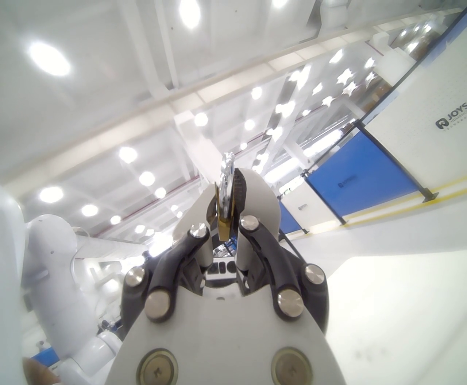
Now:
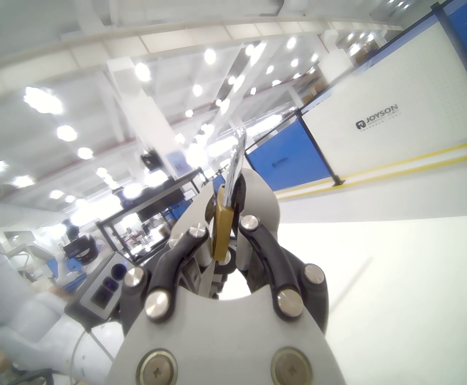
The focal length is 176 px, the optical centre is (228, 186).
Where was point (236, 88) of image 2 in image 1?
[287, 113]
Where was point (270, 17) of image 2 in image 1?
[310, 41]
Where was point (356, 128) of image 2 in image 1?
[438, 128]
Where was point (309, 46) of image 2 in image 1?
[359, 54]
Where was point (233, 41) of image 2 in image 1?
[277, 73]
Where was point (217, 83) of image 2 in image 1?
[267, 114]
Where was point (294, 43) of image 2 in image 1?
[341, 57]
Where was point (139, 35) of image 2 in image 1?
[195, 91]
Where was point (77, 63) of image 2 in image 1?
[152, 122]
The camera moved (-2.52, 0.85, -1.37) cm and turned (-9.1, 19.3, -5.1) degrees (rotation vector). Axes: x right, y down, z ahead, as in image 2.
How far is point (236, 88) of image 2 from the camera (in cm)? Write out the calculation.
In image 1: (287, 113)
Lens distortion: small
Without the rotation = (287, 113) rotated by (9.1, -19.3, 5.1) degrees = (235, 86)
Shift in y = 86 − 88 = -2 px, too small to triangulate
Depth ≈ 429.9 cm
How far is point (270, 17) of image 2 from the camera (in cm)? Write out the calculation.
In image 1: (310, 41)
Lens distortion: too large to triangulate
Depth ≈ 314.8 cm
